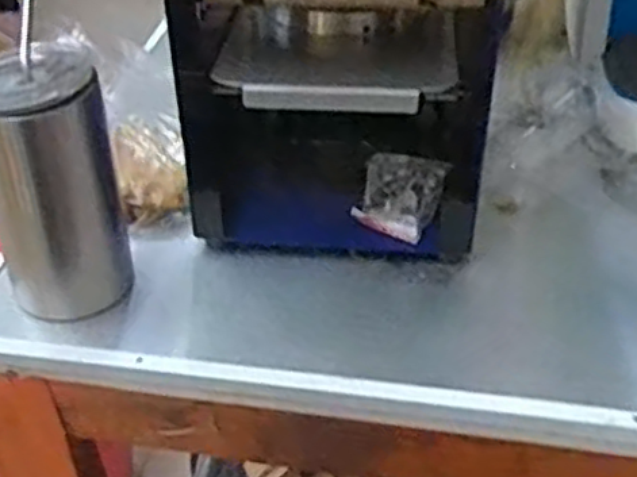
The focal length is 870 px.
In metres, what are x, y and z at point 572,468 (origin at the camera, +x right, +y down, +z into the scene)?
(0.153, 0.140, 0.543)

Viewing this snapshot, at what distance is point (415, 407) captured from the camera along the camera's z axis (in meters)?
0.54

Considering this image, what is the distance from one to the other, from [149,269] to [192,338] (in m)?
0.08

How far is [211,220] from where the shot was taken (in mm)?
628

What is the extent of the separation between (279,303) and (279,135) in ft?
0.46

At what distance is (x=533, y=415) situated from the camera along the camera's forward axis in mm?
522

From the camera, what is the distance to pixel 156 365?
1.846 ft

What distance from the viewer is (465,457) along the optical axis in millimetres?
554

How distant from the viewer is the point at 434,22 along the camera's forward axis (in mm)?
635

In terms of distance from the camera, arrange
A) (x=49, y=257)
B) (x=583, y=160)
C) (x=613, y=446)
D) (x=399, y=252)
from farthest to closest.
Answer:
(x=583, y=160), (x=399, y=252), (x=49, y=257), (x=613, y=446)

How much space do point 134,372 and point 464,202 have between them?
258mm

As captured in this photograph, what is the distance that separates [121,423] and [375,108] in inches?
10.97

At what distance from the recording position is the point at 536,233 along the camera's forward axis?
2.154 ft

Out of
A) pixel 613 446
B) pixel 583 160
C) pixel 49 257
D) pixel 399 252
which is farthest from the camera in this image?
pixel 583 160

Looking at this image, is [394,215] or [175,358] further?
[394,215]

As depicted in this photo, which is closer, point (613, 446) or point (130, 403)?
point (613, 446)

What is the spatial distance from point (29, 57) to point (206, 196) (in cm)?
15.8

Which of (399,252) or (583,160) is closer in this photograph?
(399,252)

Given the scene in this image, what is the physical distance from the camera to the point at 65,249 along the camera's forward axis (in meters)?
0.57

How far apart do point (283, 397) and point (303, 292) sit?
0.321 ft

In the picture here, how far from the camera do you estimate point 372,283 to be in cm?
62.3

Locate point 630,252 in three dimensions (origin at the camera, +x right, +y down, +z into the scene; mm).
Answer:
(219, 10, 635)

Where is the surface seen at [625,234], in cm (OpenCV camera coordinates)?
(22.0, -0.3, 64.9)
